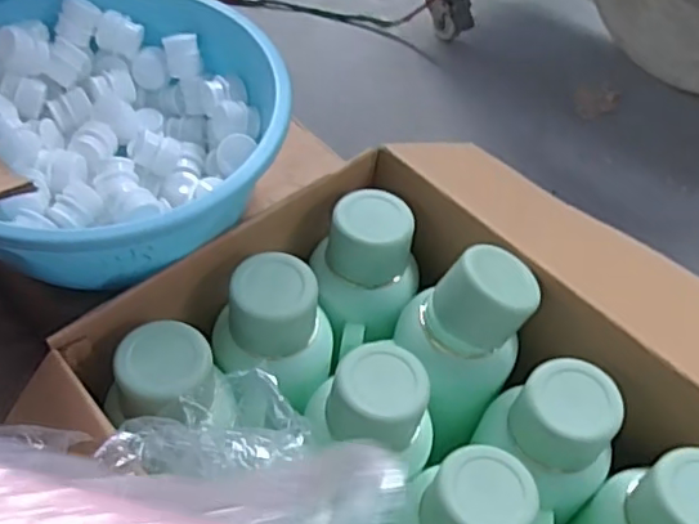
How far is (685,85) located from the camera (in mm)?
1324

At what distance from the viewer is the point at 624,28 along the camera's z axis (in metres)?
1.329

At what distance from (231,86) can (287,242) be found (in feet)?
0.560

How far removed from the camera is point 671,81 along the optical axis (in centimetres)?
134.1

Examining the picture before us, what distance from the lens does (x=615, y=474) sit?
676 mm

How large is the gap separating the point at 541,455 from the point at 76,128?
557 mm

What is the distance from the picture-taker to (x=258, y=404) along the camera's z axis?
0.546 m

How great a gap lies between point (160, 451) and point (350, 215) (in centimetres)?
33.1

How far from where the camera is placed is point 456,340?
2.319 ft

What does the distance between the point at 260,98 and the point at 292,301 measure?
0.718 ft

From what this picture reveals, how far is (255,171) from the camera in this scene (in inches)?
25.88

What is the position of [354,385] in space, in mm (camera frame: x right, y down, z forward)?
(3, 109, 627)

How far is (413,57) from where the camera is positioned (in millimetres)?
1394

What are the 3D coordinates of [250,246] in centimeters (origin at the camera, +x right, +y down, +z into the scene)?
(-10.2, -1.4, 73.6)

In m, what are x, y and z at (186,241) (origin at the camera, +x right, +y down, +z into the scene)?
(-0.152, -0.017, 0.666)

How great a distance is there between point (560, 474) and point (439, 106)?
78.9cm

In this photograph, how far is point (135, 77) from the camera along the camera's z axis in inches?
31.35

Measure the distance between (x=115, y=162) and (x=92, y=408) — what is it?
26.0 centimetres
